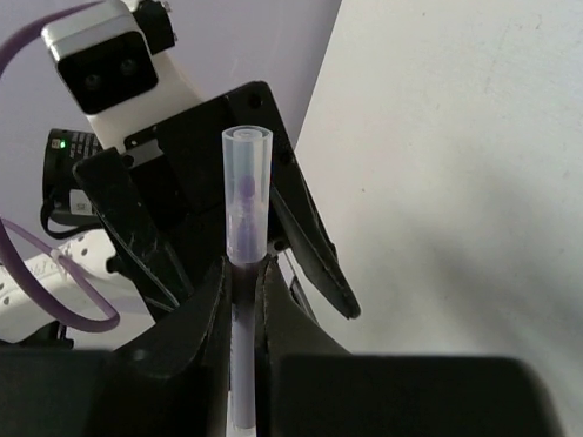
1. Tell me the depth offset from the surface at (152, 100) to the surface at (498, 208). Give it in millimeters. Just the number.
155
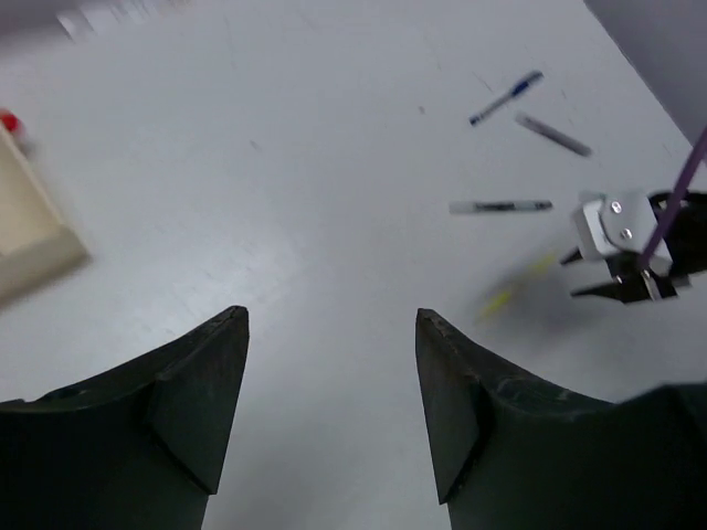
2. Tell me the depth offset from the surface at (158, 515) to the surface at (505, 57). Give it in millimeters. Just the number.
489
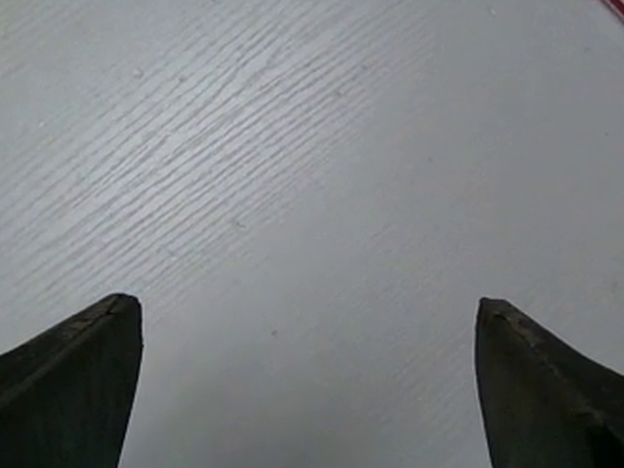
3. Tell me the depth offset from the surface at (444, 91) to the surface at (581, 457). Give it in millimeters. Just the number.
-279
